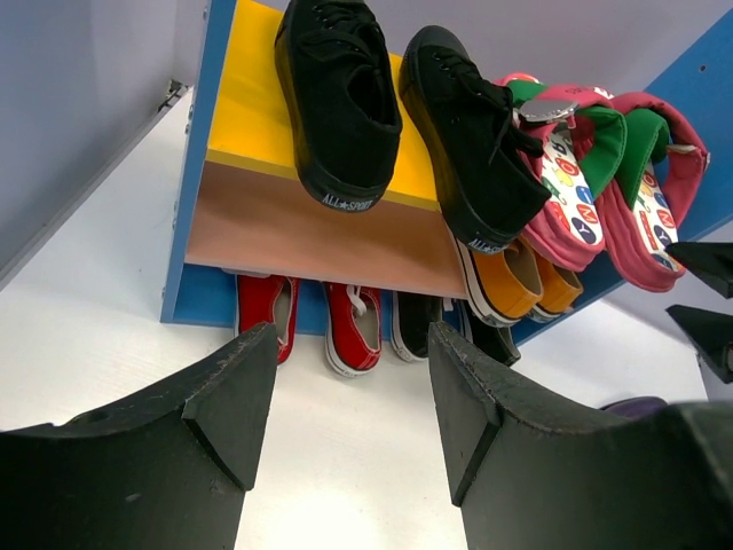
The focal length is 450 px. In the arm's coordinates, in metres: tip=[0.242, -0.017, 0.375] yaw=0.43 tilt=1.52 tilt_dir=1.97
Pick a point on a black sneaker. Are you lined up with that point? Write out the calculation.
Black sneaker: pixel (489, 194)
Where the gripper would land if it went straight down: (202, 505)
Gap right in the picture: about 0.123 m
Gap up in the picture: about 0.163 m
Picture right, in the arm's axes = (cos(yaw), sin(yaw)) = (cos(0.43), sin(0.43)) = (0.909, 0.417)
Picture up, in the arm's axes = (-sin(yaw), cos(yaw)) = (-0.417, 0.909)
Move = gap right * picture right + gap up * picture up = 0.123 * (0.909, 0.417) + 0.163 * (-0.417, 0.909) = (0.044, 0.199) m
New position = tip + move = (0.242, -0.017) + (0.044, 0.199) = (0.286, 0.182) m
Length of the move = sqrt(0.044^2 + 0.199^2) = 0.204 m
Lined up (within 0.02 m)? 0.204 >= 0.02, so no
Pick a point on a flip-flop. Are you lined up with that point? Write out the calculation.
Flip-flop: pixel (643, 212)
Where the gripper would land if it went straight down: (202, 505)
Gap right in the picture: about 0.323 m
Gap up in the picture: about 0.229 m
Picture right, in the arm's axes = (cos(yaw), sin(yaw)) = (cos(0.43), sin(0.43)) = (0.909, 0.417)
Picture up, in the arm's axes = (-sin(yaw), cos(yaw)) = (-0.417, 0.909)
Move = gap right * picture right + gap up * picture up = 0.323 * (0.909, 0.417) + 0.229 * (-0.417, 0.909) = (0.198, 0.343) m
New position = tip + move = (0.242, -0.017) + (0.198, 0.343) = (0.440, 0.326) m
Length of the move = sqrt(0.198^2 + 0.343^2) = 0.396 m
Lined up (within 0.02 m)? 0.396 >= 0.02, so no
